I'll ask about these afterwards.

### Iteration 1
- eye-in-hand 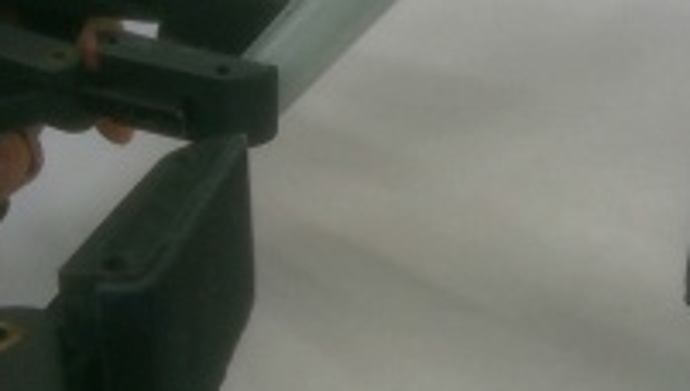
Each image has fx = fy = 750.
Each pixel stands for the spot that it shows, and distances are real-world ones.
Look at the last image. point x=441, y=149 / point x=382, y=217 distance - 3.1 cm

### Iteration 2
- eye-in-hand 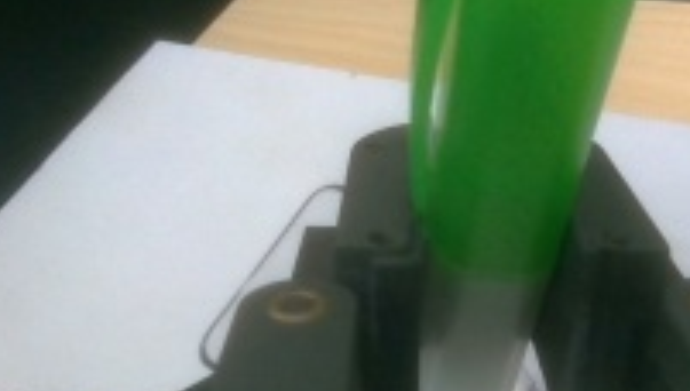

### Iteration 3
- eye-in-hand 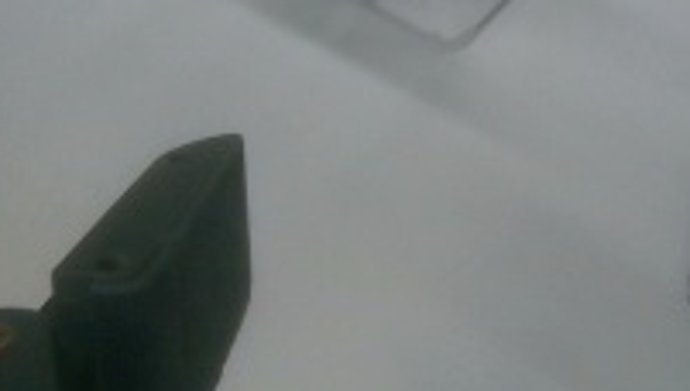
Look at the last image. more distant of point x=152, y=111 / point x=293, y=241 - point x=152, y=111
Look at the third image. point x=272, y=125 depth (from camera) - 25.4 cm
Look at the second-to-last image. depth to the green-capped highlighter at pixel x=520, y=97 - 6.5 cm
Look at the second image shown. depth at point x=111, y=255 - 41.8 cm
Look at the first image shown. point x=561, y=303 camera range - 18.9 cm
